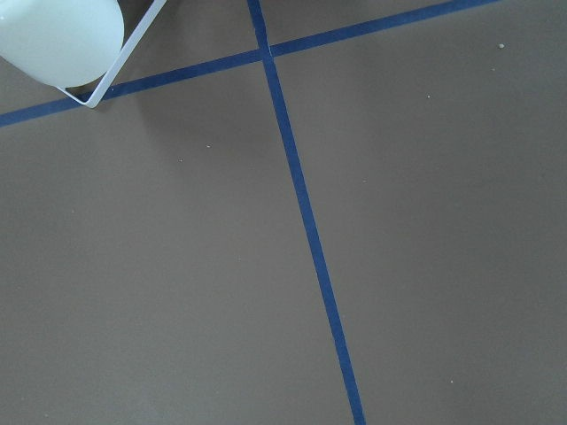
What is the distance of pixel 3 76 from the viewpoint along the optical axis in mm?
343

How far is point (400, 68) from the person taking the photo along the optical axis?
0.35 m

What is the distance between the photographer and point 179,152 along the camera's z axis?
0.35 m

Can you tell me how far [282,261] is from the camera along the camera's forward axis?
0.36 meters

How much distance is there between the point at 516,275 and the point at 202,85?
1.051 ft

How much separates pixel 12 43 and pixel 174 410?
12.03 inches

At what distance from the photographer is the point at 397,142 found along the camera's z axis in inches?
13.97

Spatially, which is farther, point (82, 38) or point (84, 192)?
point (84, 192)

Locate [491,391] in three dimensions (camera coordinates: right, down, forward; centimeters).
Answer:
(18.7, 15.9, 37.0)

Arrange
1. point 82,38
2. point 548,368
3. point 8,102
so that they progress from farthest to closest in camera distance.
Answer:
point 548,368 → point 8,102 → point 82,38

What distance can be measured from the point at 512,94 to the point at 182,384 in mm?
383

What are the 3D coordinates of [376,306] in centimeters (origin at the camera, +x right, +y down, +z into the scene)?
(8.1, 8.1, 36.3)

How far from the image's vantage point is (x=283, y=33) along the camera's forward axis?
0.35 meters

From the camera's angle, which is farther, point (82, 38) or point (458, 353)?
point (458, 353)

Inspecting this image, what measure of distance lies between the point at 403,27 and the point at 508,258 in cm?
22.0

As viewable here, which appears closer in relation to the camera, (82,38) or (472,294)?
(82,38)

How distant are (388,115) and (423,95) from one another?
0.04 m

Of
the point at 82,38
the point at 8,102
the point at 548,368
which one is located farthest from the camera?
the point at 548,368

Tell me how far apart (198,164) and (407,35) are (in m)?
0.21

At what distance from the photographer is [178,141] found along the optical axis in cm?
35.0

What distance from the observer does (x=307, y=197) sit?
355 mm

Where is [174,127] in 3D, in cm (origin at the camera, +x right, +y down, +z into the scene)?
(-9.2, -7.4, 34.9)

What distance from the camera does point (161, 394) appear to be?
362mm
